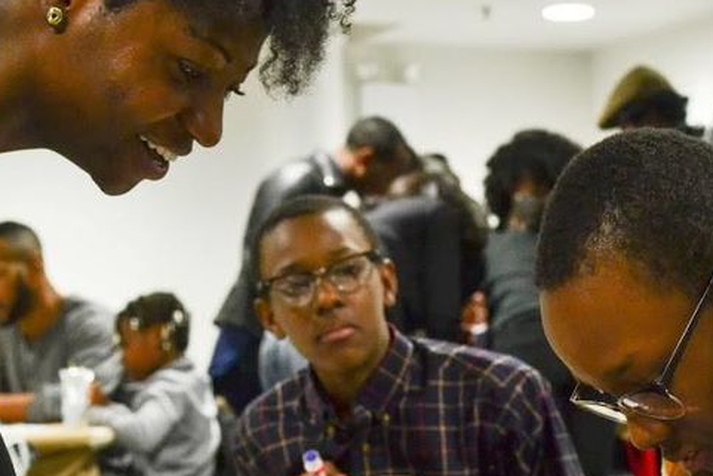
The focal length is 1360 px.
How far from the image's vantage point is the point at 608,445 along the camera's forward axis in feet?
9.76

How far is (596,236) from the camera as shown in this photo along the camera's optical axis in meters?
1.16

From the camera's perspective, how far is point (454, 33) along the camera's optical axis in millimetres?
7476

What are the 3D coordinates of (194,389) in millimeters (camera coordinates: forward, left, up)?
(3985, 468, -440)

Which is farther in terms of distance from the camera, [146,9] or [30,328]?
[30,328]

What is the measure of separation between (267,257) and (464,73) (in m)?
5.68

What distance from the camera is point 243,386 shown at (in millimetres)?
3970

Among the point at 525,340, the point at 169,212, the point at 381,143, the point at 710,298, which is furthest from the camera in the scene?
the point at 169,212

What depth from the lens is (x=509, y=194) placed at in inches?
145

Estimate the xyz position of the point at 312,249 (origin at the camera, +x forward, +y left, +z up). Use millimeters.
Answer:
(2309, 75, -20)

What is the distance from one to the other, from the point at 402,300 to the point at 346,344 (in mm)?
1195

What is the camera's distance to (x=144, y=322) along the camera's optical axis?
4.38 metres

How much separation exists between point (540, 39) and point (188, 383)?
13.8 ft

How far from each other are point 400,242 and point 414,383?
1.29 metres

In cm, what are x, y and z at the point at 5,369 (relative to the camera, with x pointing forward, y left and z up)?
(454, 115, -43)

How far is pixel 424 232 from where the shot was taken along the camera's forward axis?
3.54 meters

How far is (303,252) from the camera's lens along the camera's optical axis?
2312 millimetres

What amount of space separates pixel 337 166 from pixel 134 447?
1123mm

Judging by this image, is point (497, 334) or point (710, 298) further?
point (497, 334)

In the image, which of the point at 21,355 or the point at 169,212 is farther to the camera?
the point at 169,212

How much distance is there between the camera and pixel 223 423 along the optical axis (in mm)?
4391

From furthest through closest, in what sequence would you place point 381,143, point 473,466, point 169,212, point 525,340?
point 169,212 > point 381,143 > point 525,340 > point 473,466

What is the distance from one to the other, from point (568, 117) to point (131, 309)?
167 inches
